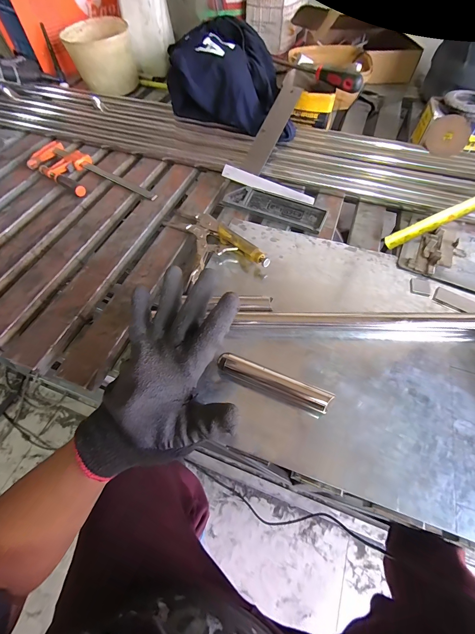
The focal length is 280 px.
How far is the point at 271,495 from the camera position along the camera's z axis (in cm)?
99.4

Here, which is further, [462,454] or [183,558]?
[183,558]

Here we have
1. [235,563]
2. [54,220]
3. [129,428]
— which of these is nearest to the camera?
[129,428]

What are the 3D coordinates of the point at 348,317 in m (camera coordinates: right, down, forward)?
(0.143, 0.001, 0.358)

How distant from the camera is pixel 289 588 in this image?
2.803 ft

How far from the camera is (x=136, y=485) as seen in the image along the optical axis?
1.801ft

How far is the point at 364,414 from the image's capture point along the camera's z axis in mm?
314

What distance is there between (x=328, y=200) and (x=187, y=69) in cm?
37.0

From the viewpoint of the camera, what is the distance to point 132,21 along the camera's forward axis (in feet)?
2.28

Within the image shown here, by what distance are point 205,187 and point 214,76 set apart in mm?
224

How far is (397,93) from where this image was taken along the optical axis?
29.02 inches

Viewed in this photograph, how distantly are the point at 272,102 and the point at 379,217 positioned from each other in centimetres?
33.0

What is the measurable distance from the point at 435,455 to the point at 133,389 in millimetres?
316

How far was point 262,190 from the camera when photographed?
508 millimetres

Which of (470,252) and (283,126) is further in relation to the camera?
(283,126)

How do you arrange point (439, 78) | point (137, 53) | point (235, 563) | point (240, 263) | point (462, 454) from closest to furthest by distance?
point (462, 454) → point (240, 263) → point (439, 78) → point (137, 53) → point (235, 563)

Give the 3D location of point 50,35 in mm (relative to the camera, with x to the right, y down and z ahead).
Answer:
(-468, -705, 702)

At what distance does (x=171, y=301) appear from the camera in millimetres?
294

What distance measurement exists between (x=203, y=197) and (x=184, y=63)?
0.26 meters

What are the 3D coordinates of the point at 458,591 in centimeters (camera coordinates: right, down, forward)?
(33.5, 41.6, 42.5)

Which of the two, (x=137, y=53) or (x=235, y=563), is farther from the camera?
(x=235, y=563)

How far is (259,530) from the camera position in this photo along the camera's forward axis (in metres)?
0.94

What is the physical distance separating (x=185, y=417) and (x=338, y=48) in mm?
910
